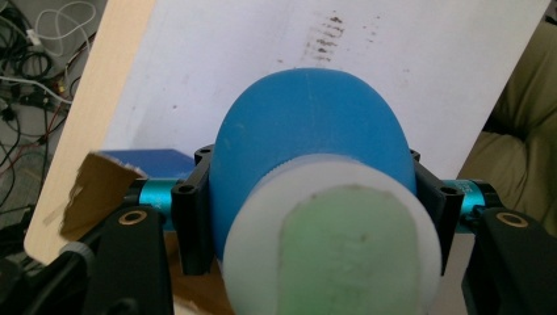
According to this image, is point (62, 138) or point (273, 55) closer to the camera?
point (273, 55)

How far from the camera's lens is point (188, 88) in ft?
1.413

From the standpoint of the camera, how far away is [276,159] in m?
0.080

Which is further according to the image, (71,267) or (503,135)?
(503,135)

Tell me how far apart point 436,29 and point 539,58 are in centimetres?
23.1

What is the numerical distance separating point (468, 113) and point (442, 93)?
0.043 meters

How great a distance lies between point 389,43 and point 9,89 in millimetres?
1593

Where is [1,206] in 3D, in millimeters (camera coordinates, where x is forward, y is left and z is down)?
(1295, 1264, 224)

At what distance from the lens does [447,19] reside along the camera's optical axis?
37.5 cm

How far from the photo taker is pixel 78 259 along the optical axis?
0.069 metres

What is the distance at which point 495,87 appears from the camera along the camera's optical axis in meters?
0.371

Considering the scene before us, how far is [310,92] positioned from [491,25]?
415 millimetres

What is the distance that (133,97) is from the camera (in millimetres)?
445

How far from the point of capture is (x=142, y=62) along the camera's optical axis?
43.9 cm

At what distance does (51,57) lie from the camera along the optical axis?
3.970ft

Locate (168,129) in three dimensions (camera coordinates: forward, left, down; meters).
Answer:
(0.440, 0.170, -0.044)

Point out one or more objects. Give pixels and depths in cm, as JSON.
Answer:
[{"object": "bottle", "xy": [309, 143], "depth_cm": 8.1}]

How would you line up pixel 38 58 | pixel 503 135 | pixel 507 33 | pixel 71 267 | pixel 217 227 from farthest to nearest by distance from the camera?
pixel 38 58 → pixel 503 135 → pixel 507 33 → pixel 217 227 → pixel 71 267
